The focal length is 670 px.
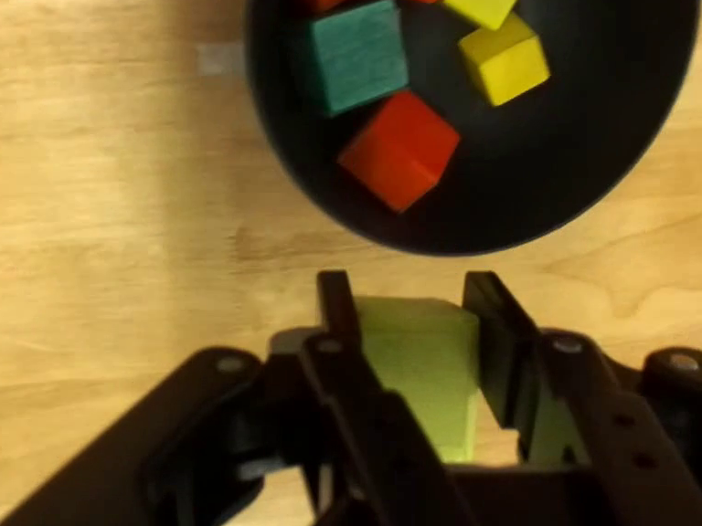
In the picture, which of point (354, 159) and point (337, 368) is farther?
point (354, 159)

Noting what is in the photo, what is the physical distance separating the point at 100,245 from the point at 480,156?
18.5 centimetres

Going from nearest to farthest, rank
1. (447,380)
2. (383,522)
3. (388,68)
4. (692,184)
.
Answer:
(383,522), (447,380), (388,68), (692,184)

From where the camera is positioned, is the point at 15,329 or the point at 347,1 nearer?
the point at 347,1

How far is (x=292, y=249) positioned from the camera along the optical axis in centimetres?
33.4

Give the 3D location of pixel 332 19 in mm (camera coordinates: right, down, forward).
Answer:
(-8, -95, 262)

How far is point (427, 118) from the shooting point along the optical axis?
0.290 m

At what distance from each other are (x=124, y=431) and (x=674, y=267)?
35.9cm

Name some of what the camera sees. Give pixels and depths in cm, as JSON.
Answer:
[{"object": "green block", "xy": [361, 58], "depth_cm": 27.2}, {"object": "yellow block", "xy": [418, 368], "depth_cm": 15.2}]

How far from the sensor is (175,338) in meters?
0.339

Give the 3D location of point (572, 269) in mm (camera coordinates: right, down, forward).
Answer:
(119, 4, 374)

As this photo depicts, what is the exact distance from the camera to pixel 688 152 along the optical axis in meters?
0.361

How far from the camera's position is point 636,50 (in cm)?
27.5

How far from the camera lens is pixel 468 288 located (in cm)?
16.8

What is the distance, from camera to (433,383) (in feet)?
0.503

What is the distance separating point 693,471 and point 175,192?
0.245 meters

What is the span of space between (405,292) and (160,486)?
274 mm

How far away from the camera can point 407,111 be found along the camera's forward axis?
0.945 ft
